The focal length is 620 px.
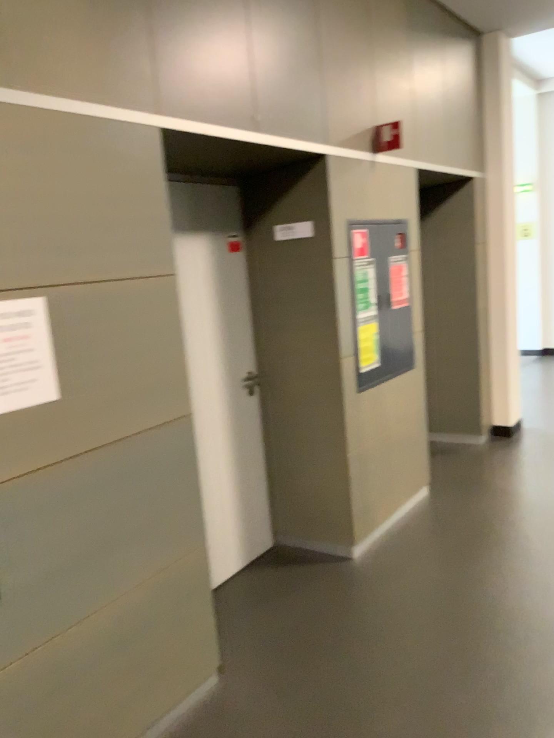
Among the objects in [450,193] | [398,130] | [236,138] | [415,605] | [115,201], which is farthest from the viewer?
[450,193]

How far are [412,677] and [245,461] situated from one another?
1.34m

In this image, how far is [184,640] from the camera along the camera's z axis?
2240mm

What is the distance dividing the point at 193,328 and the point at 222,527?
3.37ft

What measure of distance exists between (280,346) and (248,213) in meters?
0.72

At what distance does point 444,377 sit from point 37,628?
3.84m

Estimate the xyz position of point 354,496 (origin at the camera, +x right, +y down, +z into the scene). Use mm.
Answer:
(417, 711, 3262)

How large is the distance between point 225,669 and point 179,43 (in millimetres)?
2356

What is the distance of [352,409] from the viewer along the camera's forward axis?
3221mm

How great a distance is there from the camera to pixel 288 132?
2.68 metres

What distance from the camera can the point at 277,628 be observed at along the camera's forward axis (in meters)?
2.73

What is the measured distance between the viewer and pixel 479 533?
136 inches

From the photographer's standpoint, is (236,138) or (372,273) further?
(372,273)

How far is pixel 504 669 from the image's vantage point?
2363 mm

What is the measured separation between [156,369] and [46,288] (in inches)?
18.8

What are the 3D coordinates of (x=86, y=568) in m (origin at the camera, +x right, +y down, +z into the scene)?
(-0.57, 0.63, 1.88)

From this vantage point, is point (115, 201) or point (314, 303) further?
point (314, 303)

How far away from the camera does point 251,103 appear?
2.46 m

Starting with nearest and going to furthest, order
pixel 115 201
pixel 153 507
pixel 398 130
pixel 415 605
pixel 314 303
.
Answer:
pixel 115 201
pixel 153 507
pixel 415 605
pixel 314 303
pixel 398 130

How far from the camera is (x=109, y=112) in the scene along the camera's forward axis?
74.4 inches

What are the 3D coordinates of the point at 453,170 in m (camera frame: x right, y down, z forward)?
(1.21, -1.30, 4.22)

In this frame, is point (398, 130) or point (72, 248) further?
point (398, 130)

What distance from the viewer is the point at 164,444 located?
2.13 metres
